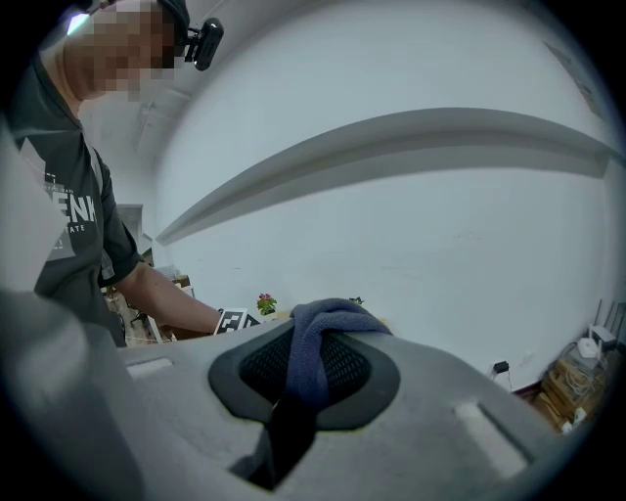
| the surface at [375, 200]–the cloth at [317, 338] distance | 565 mm |
| measured depth of the surface at [375, 200] | 535 mm |
| nearest to cam (the surface at [252, 124]|the cloth at [317, 338]) | the cloth at [317, 338] |
| depth reading for the surface at [409, 262] | 504 mm |
| the surface at [329, 194] depth | 615 mm |
| the surface at [302, 298] ↔ the surface at [329, 194] distance | 529 mm |
| farthest of the surface at [327, 126] and the surface at [283, 362] | the surface at [327, 126] |
